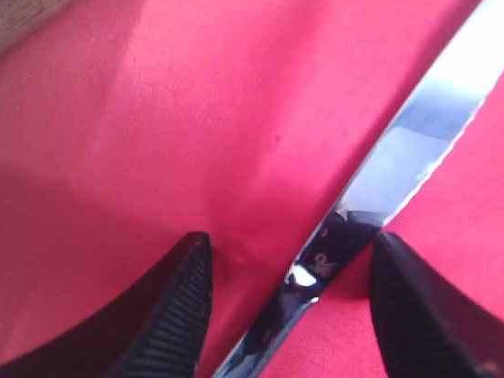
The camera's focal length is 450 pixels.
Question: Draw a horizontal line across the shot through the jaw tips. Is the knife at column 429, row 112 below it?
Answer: No.

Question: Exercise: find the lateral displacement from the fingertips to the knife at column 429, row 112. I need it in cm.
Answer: Close to 3.6 centimeters right.

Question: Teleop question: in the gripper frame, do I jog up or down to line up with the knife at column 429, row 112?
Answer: Move up.

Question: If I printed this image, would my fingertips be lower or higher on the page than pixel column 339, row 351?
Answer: In the image, the fingertips appear higher than pixel column 339, row 351.

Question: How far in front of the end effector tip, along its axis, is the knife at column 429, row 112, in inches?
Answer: Approximately 0.5 inches.

